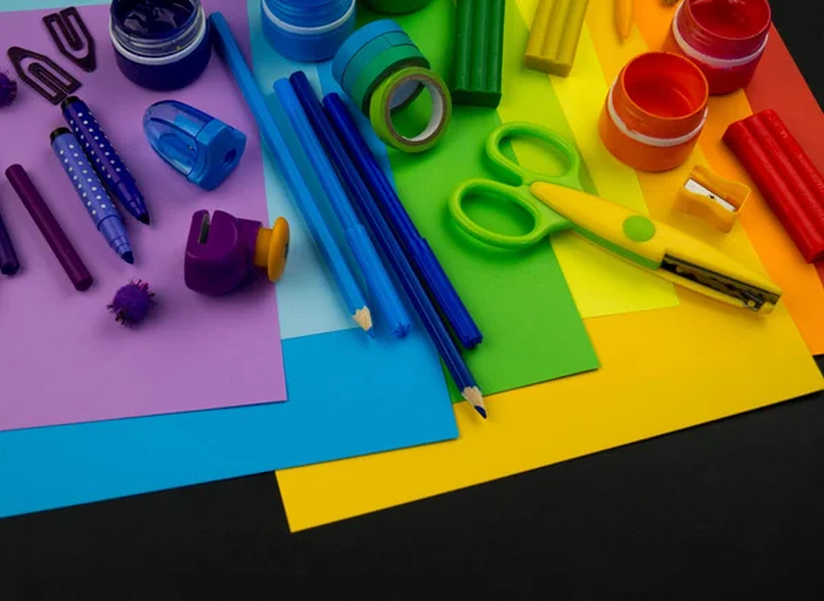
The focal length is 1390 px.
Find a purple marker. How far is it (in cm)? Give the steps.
Location: (91, 192)
Edge pixels: (55, 129), (132, 262)
Size in pixels = √((132 - 55)² + (262 - 129)²) = 154 px
Physical size ≈ 6.8 cm
Distance from the camera = focal length × physical size / size in pixels = 1390 × 6.8 / 154 = 61.4 cm
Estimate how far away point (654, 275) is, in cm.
63.2
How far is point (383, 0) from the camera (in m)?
0.680
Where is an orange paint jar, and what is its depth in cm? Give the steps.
Location: (655, 111)
Edge pixels: (631, 166), (679, 55)
Size in pixels = √((679 - 631)² + (166 - 55)²) = 121 px
Physical size ≈ 5.7 cm
Distance from the camera = focal length × physical size / size in pixels = 1390 × 5.7 / 121 = 65.5 cm
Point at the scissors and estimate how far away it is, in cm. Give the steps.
Location: (603, 224)
Edge pixels: (468, 180), (779, 298)
Size in pixels = √((779 - 468)² + (298 - 180)²) = 333 px
Physical size ≈ 14.8 cm
Distance from the camera = focal length × physical size / size in pixels = 1390 × 14.8 / 333 = 61.8 cm
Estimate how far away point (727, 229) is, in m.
0.642
